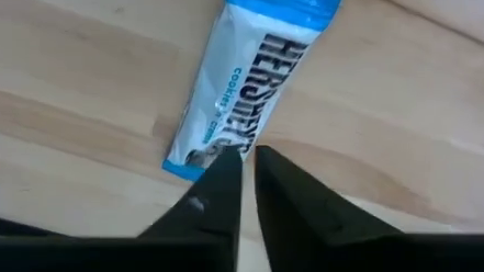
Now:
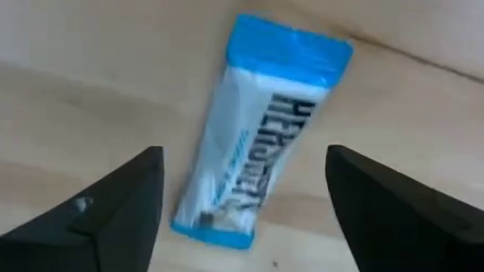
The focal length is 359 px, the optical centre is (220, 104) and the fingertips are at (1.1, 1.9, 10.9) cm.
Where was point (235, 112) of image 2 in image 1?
[229, 50]
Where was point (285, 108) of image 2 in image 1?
[277, 48]
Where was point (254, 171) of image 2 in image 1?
[244, 110]
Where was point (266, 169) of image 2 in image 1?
[256, 109]
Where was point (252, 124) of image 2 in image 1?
[245, 62]
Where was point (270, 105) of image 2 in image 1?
[262, 45]
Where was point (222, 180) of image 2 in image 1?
[213, 119]
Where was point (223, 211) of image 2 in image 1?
[213, 150]
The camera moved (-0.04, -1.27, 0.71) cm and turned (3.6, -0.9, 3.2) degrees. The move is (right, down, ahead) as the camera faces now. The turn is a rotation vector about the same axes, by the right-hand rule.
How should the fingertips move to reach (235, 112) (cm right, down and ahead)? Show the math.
In image 1: (229, 50)
Lens distortion: small
Corrected for the turn = (229, 50) rotated by (-3.6, 0.9, -3.2) degrees = (232, 72)
Disparity in y = 72 − 112 = -40 px
Pixels from centre = 72 − 104 = -32 px
Depth = (focal length × move down − pixels from centre × move ahead) / disparity = (359 × (-1.27) − (-32) × 0.71) / (-40) = (-455.93 − (-22.72)) / (-40) = -433.21 / (-40) = 10.8 cm
Right of the camera = (x − centre x) × depth / focal length = (235 − 220) × 10.8 / 359 = 0.5 cm
Down from the camera = (y − centre y) × depth / focal length = (112 − 104) × 10.8 / 359 = 0.2 cm
From the fingertips = (right, down, depth) − fingertips = (0.5, 0.2, 10.8) − (1.1, 1.9, 10.9) = (-0.6, -1.7, -0.1) cm
If I closed now, would that point be between the fingertips? maybe
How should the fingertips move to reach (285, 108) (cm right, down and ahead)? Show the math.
In image 1: (277, 48)
Lens distortion: small
Corrected for the turn = (277, 48) rotated by (-3.6, 0.9, -3.2) degrees = (280, 68)
Disparity in y = 68 − 108 = -40 px
Pixels from centre = 68 − 104 = -36 px
Depth = (focal length × move down − pixels from centre × move ahead) / disparity = (359 × (-1.27) − (-36) × 0.71) / (-40) = (-455.93 − (-25.56)) / (-40) = -430.37 / (-40) = 10.8 cm
Right of the camera = (x − centre x) × depth / focal length = (285 − 220) × 10.8 / 359 = 2.0 cm
Down from the camera = (y − centre y) × depth / focal length = (108 − 104) × 10.8 / 359 = 0.1 cm
From the fingertips = (right, down, depth) − fingertips = (2.0, 0.1, 10.8) − (1.1, 1.9, 10.9) = (0.9, -1.8, -0.1) cm
If I closed now, would that point be between the fingertips? maybe
